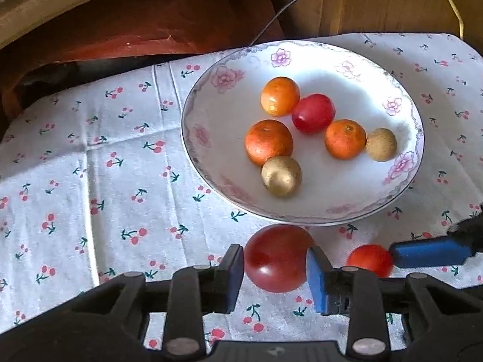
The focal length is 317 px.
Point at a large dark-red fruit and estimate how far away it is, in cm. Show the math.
Location: (278, 258)
Edge pixels: (268, 291), (284, 224)
Size in the image = √((284 - 268)² + (291 - 224)²) = 69 px
Real size ≈ 3.9 cm
Depth = focal length · real size / size in the image = 317 · 3.9 / 69 = 17.9 cm
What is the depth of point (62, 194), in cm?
21.5
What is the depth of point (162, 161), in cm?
23.7
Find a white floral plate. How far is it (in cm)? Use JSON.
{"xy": [230, 88], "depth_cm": 26.1}
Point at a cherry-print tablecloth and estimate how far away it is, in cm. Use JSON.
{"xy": [74, 181], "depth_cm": 22.2}
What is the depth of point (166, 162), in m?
0.237
